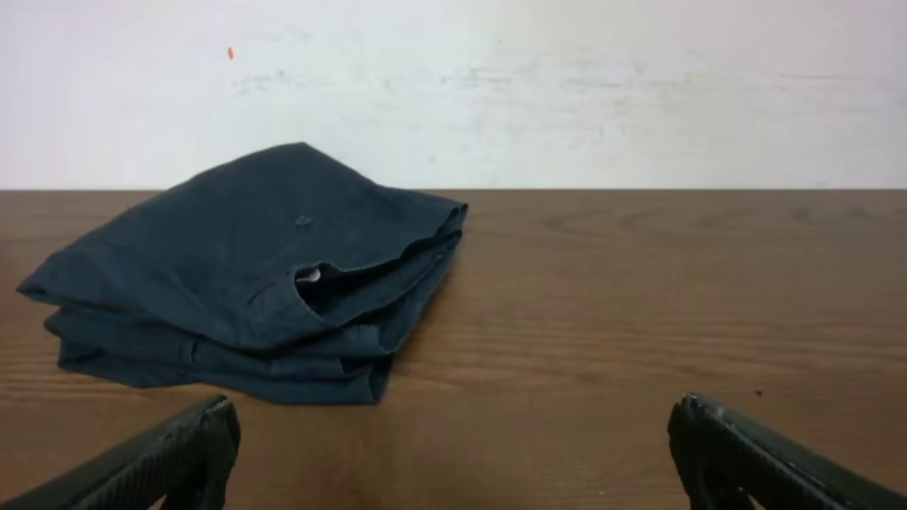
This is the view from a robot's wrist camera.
What's the forward offset of the dark cloth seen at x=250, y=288 from the fingertips along the tool axis? -> 177 mm
Horizontally speaking, is the dark cloth right of the tool tip? -> No
